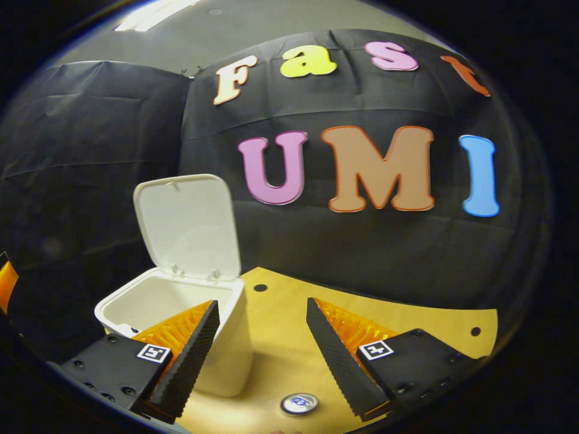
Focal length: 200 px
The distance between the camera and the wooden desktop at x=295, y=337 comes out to 18.2 inches.
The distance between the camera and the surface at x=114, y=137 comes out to 27.7 inches.
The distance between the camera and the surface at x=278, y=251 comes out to 32.9 inches.
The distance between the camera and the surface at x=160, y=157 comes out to 34.7 inches.
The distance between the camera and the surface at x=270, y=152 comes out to 29.8 inches.
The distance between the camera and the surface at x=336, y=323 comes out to 4.1 inches.
